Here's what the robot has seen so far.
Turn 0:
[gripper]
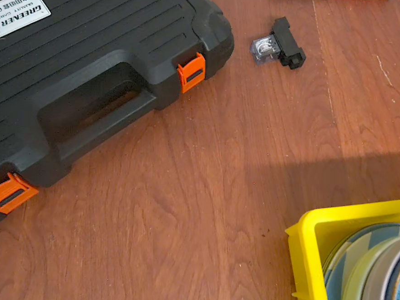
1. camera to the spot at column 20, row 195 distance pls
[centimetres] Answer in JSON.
{"answer_cm": 34.3}
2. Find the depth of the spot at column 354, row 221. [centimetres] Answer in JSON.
{"answer_cm": 29.1}
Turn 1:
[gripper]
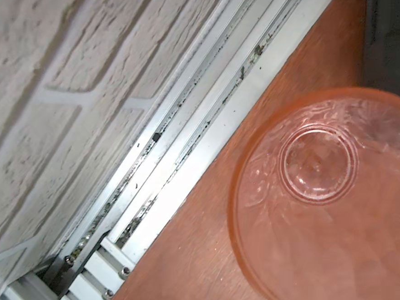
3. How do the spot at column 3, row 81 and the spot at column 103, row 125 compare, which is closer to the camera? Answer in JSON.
{"answer": "spot at column 3, row 81"}
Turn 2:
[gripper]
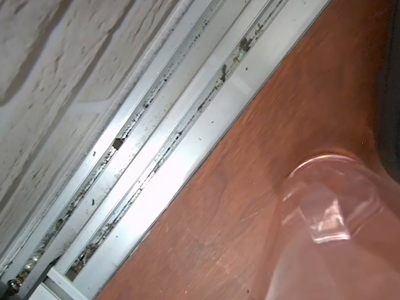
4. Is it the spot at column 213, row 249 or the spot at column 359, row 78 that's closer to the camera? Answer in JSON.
{"answer": "spot at column 359, row 78"}
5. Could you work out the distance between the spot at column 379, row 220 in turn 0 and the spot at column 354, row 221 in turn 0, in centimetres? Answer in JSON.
{"answer_cm": 4.6}
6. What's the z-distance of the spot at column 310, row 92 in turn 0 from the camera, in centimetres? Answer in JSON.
{"answer_cm": 43.5}
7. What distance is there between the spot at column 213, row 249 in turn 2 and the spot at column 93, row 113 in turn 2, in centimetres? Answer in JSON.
{"answer_cm": 12.8}
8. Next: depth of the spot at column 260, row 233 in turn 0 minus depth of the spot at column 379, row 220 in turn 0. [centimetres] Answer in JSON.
{"answer_cm": 6.0}
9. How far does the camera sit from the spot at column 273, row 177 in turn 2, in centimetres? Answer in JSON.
{"answer_cm": 19.0}
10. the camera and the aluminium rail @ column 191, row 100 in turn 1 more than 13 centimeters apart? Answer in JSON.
{"answer": true}
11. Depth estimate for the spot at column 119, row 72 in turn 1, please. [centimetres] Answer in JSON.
{"answer_cm": 22.7}
